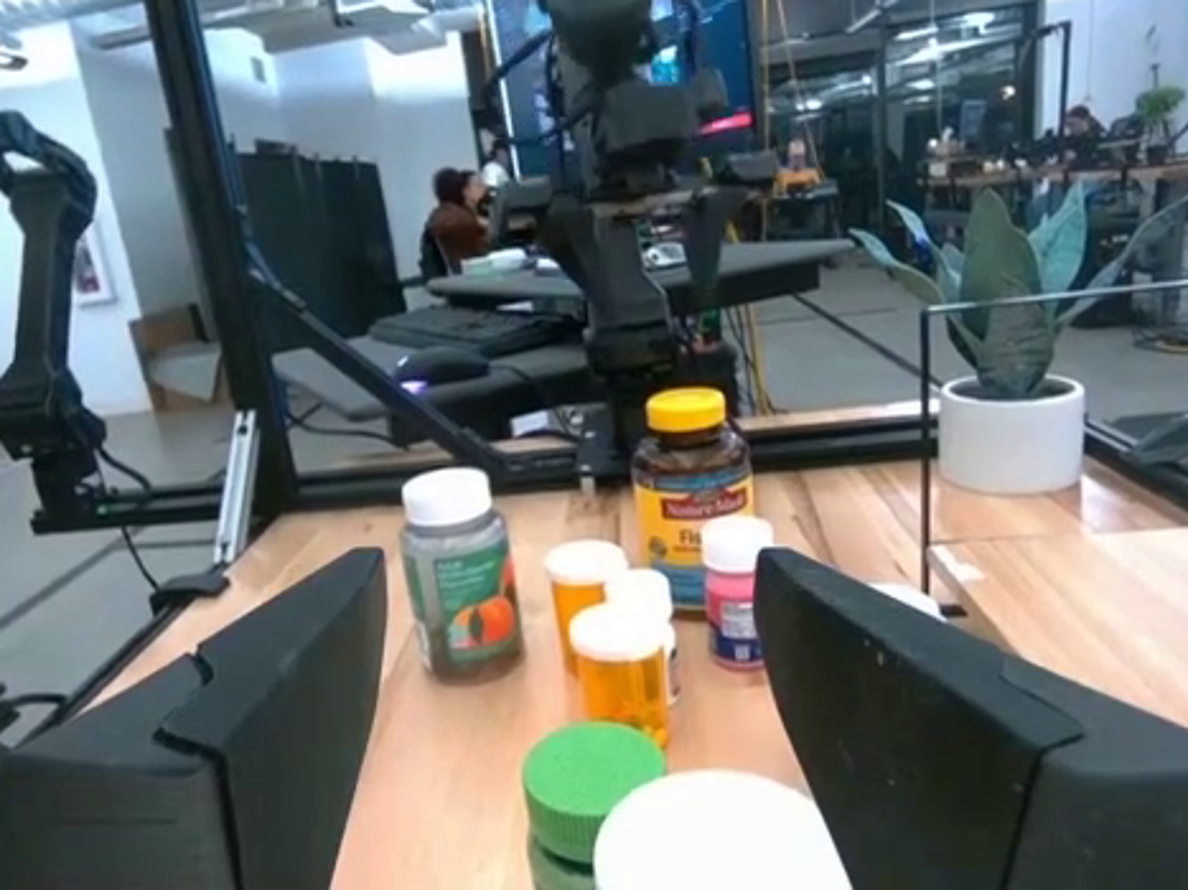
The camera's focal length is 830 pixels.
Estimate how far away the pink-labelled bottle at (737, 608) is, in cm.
45.4
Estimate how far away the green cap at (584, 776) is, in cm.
26.3
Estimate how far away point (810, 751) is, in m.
0.092
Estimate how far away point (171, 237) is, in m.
4.743
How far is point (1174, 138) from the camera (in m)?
3.467
